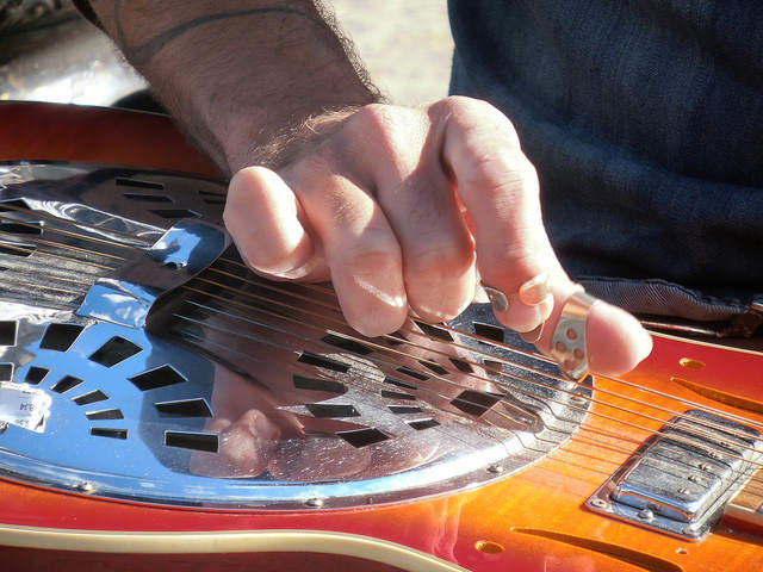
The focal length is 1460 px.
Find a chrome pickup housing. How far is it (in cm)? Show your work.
Location: (682, 474)
Endpoints: (599, 511), (760, 433)
Size in pixels = √((760 - 599)² + (511 - 433)²) = 179 px
Physical size ≈ 5.6 cm
Distance from the camera = focal length · physical size / size in pixels = 1460 · 5.6 / 179 = 45.7 cm
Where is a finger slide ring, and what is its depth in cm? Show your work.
Location: (572, 336)
Endpoints: (568, 377), (577, 292)
Size in pixels = √((577 - 568)² + (377 - 292)²) = 85 px
Physical size ≈ 2.6 cm
Distance from the camera = focal length · physical size / size in pixels = 1460 · 2.6 / 85 = 44.7 cm
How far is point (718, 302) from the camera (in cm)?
55.6
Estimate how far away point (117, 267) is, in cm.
55.3
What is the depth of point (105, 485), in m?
0.453
